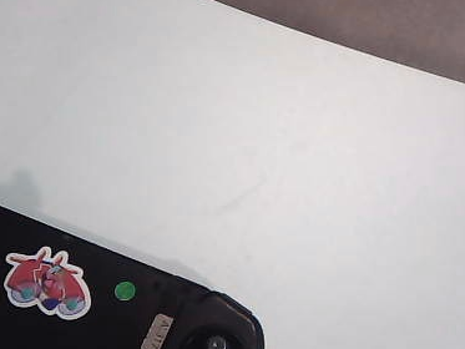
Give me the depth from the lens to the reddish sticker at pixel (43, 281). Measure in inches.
10.7 in

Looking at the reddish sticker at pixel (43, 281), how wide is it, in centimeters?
2.7 cm

